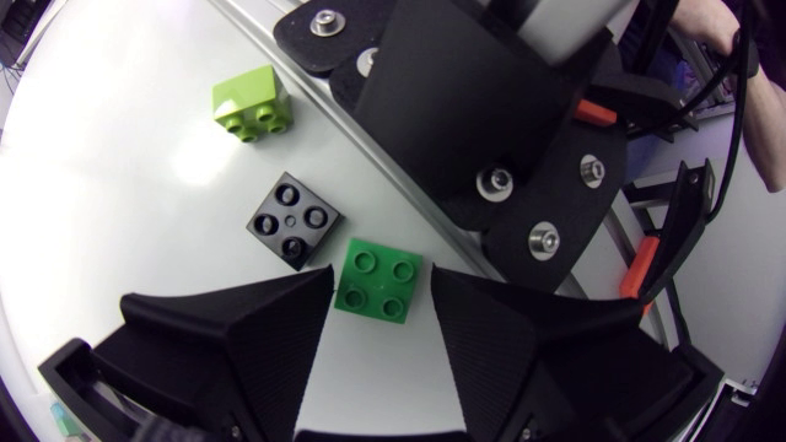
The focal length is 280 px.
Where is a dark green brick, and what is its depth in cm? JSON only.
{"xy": [377, 276], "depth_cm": 11.3}
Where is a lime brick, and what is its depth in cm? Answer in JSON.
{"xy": [251, 101], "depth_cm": 10.7}
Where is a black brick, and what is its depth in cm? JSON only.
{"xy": [292, 220], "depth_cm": 11.5}
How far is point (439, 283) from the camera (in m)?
0.099
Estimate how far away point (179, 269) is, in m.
0.127
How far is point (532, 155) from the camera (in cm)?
8.0
